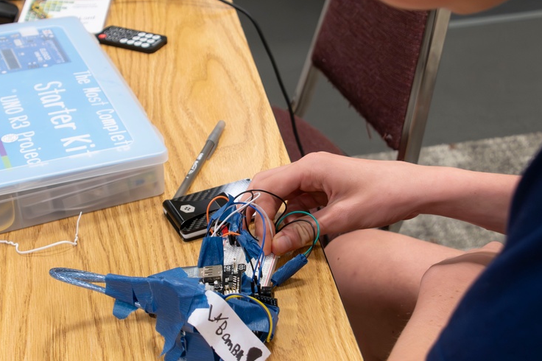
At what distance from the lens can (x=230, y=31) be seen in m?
1.02

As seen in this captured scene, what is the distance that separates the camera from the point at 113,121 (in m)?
0.77

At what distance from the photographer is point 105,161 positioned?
2.35ft

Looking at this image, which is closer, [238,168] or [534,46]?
[238,168]

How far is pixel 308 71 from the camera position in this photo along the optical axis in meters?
1.36

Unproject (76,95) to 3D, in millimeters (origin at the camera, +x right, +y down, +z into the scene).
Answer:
(-241, -106, 805)

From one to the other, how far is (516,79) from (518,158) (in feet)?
1.48

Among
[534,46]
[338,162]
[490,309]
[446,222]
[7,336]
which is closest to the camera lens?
[490,309]

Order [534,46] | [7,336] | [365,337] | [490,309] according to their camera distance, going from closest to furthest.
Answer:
1. [490,309]
2. [7,336]
3. [365,337]
4. [534,46]

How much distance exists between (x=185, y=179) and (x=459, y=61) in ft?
6.17

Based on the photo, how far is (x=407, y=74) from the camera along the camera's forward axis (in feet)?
3.49

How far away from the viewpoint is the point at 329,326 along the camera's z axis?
604 millimetres

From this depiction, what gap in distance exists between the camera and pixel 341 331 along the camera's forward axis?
0.60 metres

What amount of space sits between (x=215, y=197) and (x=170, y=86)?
0.25 m

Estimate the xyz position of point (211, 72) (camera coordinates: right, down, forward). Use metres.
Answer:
(-0.09, -0.16, 0.93)

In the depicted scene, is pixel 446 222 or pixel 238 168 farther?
pixel 446 222

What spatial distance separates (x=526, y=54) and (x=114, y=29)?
1903 millimetres

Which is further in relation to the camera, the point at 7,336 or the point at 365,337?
the point at 365,337

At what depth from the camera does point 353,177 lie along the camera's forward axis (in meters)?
0.73

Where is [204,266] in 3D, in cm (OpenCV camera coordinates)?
(-6, 8, 63)

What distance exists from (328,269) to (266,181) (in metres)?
0.12

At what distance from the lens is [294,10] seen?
259cm

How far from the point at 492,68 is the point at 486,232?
0.83 metres
